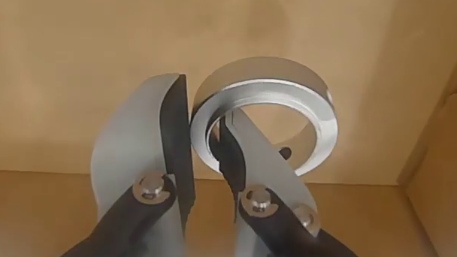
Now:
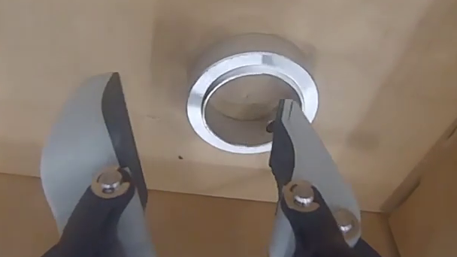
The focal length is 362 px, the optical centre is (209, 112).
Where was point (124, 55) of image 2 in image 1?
[169, 62]
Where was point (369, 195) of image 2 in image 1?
[386, 171]
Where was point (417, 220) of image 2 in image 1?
[428, 185]
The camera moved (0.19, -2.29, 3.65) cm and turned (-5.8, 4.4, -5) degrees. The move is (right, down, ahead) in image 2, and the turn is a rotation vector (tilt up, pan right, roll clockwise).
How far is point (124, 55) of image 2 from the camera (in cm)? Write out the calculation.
Same point in image 1: (169, 62)
Lens distortion: small
Without the rotation = (169, 62) rotated by (5.8, -4.4, 5) degrees = (146, 19)
Shift in y = 19 - 55 = -36 px
Pixels from centre = 19 - 112 = -93 px
Depth = (focal length * move down - pixels from centre * move ahead) / shift = (362 * (-2.29) - (-93) * 3.65) / (-36) = (-828.98 - (-339.45)) / (-36) = -489.53 / (-36) = 13.6 cm
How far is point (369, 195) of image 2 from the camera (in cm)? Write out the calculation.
Same point in image 1: (386, 171)
Lens distortion: small
Without the rotation = (386, 171) rotated by (5.8, -4.4, 5) degrees = (347, 146)
Shift in y = 146 - 195 = -49 px
Pixels from centre = 146 - 112 = 34 px
Depth = (focal length * move down - pixels from centre * move ahead) / shift = (362 * (-2.29) - 34 * 3.65) / (-49) = (-828.98 - 124.1) / (-49) = -953.08 / (-49) = 19.5 cm
